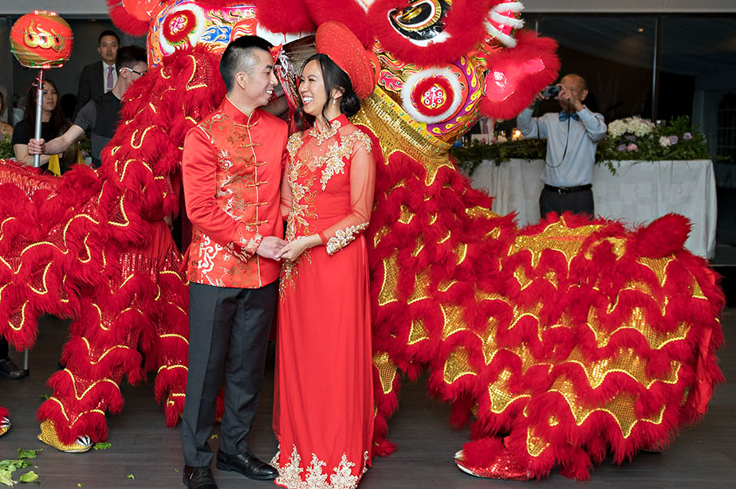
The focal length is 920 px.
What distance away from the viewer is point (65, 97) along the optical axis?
8713mm

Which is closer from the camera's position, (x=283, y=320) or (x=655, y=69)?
(x=283, y=320)

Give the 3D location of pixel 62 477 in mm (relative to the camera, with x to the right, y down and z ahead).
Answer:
(-1116, 848, 3323)

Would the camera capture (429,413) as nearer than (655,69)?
Yes

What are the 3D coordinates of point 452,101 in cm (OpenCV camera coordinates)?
(30, -51, 329)

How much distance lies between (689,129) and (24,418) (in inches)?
213

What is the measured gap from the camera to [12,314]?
3343mm

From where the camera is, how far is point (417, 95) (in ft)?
10.7

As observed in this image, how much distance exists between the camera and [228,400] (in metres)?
3.32

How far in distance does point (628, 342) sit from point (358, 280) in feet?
3.03

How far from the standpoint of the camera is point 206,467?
126 inches

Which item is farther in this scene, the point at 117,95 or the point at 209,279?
the point at 117,95

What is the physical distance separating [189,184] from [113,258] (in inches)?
23.5

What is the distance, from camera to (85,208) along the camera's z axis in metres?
3.34

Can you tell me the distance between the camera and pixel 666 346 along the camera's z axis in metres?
3.19

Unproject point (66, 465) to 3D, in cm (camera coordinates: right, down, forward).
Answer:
(-114, 83, 344)

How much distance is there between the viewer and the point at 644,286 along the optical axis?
3.20 m

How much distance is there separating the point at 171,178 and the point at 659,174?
14.6 feet

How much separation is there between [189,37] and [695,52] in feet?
23.8

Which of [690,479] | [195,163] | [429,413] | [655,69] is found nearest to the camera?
[195,163]

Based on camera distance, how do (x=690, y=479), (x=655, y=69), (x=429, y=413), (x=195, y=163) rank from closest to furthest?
(x=195, y=163) → (x=690, y=479) → (x=429, y=413) → (x=655, y=69)

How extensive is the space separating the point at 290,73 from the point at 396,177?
0.54 meters

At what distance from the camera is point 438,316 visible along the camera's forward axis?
3352mm
